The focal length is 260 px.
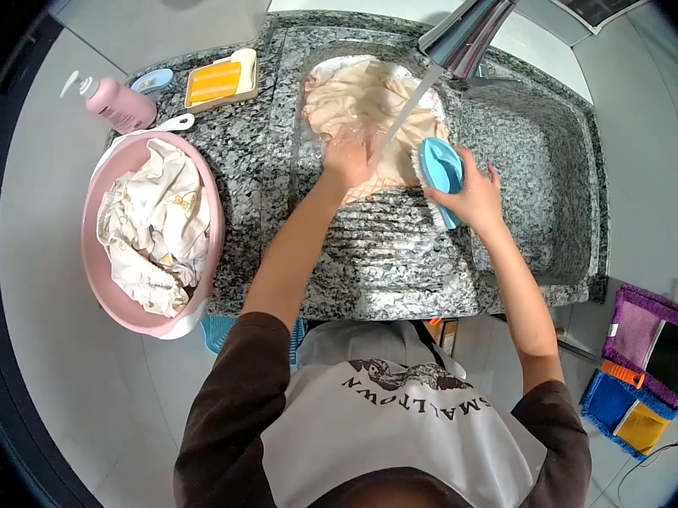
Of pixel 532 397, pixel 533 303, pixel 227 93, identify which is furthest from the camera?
pixel 227 93

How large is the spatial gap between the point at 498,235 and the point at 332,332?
33.2 centimetres

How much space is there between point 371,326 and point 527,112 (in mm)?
700

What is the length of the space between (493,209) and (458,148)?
9.8cm

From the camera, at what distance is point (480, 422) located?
177mm

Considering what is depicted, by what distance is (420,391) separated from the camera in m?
0.225

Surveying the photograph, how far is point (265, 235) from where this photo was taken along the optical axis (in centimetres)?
37.7

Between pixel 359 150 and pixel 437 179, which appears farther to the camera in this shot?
pixel 359 150

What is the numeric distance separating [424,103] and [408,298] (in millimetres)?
370

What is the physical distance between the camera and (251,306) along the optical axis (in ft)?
0.850

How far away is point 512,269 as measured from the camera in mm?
275

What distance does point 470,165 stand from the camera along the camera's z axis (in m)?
0.301

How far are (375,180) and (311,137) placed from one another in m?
0.145

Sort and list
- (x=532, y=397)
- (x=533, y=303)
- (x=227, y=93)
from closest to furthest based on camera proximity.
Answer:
(x=532, y=397) → (x=533, y=303) → (x=227, y=93)

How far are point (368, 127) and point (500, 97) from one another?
383 millimetres

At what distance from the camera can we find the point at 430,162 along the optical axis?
342 mm

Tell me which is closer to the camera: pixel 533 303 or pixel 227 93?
pixel 533 303

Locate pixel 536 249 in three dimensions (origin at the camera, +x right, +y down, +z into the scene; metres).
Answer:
(0.561, -0.016, 0.585)

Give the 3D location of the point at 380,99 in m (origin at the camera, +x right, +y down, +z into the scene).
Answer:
(0.076, -0.295, 0.428)

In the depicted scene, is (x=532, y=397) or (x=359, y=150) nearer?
(x=532, y=397)

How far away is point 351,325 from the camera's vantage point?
19.13 inches

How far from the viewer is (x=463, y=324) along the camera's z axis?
1.156 m

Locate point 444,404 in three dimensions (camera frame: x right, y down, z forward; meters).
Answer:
(0.104, 0.151, 0.213)
